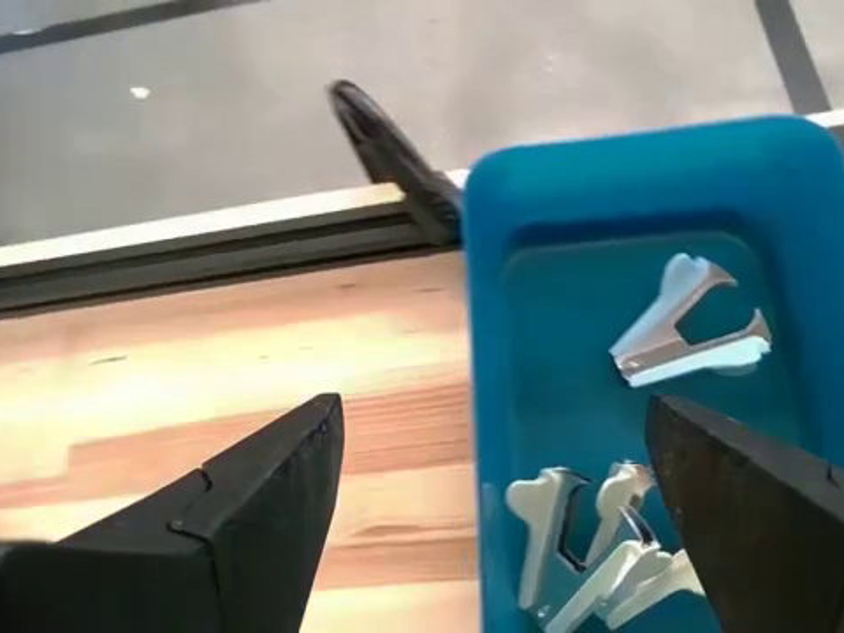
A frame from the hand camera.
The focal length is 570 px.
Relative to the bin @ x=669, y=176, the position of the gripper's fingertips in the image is lower.
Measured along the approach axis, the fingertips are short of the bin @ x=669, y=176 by 12.3 centimeters.
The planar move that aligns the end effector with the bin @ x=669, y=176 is 7.2 centimeters right and 3.1 centimeters up.
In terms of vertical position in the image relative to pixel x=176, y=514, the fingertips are further up.
